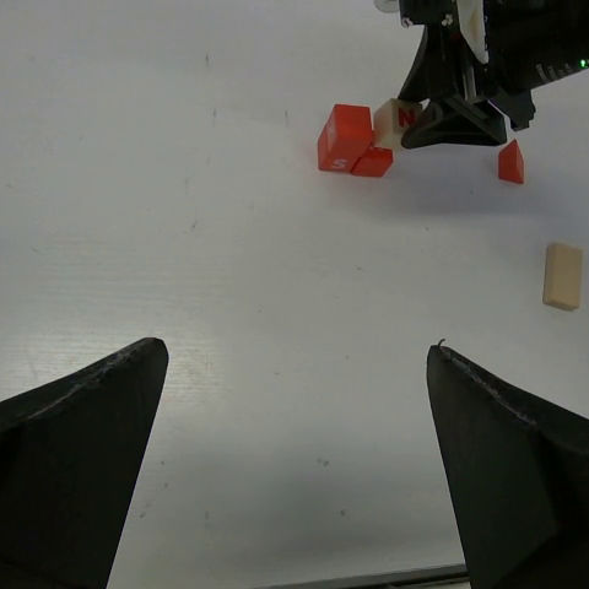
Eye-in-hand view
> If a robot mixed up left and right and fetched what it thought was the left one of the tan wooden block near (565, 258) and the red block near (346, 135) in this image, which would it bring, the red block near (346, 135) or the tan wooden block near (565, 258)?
The tan wooden block
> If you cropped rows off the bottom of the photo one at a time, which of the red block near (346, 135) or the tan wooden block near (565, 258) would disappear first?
The tan wooden block
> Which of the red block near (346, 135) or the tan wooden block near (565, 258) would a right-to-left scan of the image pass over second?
The red block
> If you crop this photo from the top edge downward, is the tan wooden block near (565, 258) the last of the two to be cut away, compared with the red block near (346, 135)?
Yes
